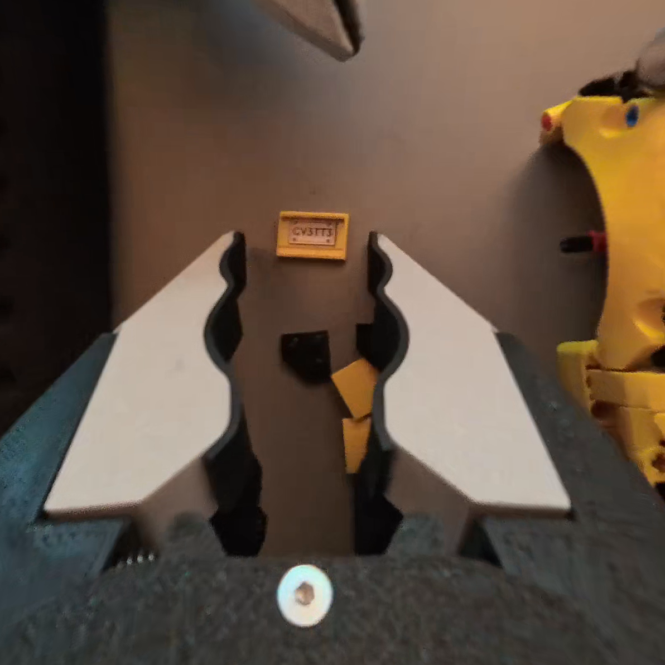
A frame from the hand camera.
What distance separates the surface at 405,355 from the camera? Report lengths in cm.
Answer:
9 centimeters
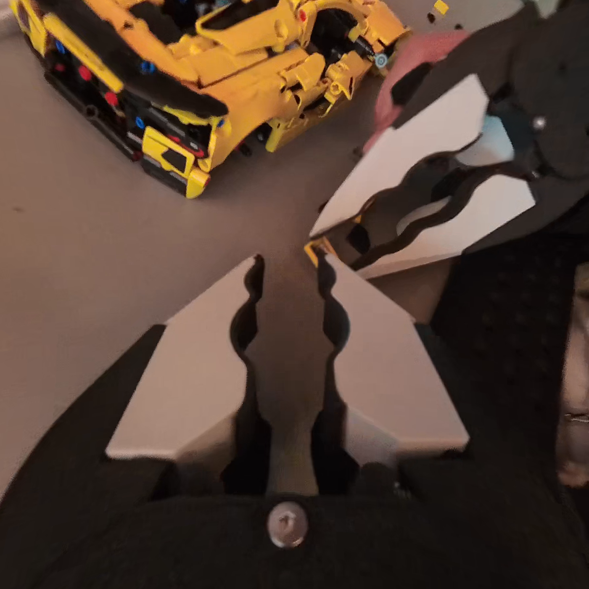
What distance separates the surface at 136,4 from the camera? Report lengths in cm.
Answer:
15 centimeters
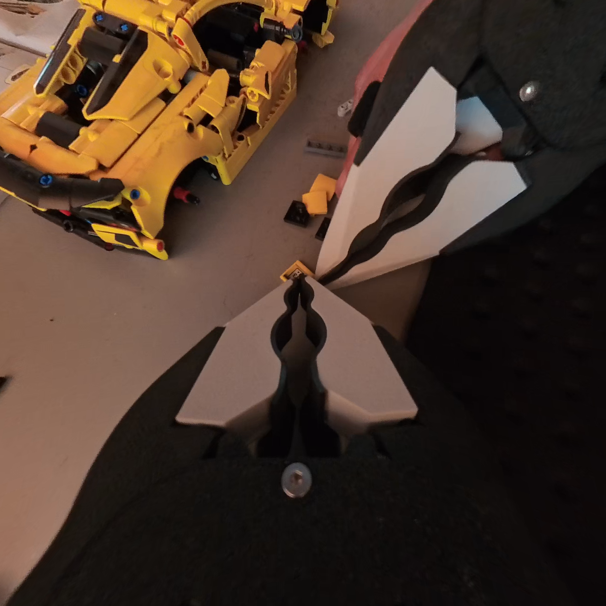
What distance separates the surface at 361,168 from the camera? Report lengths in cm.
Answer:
11 centimeters
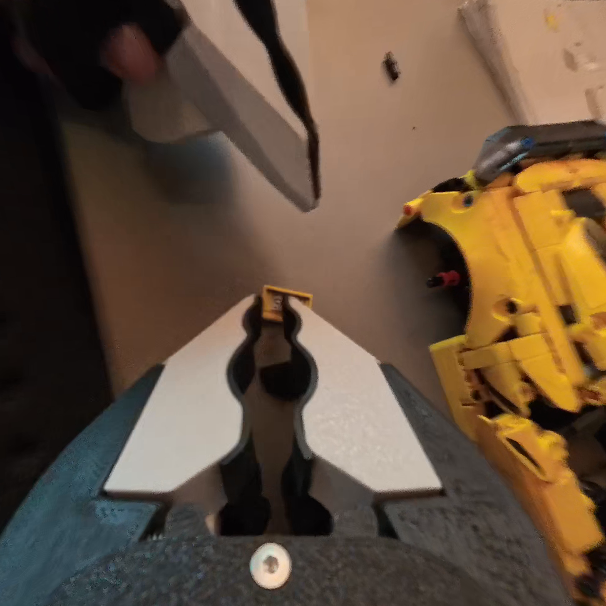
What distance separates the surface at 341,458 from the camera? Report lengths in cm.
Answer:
7 centimeters
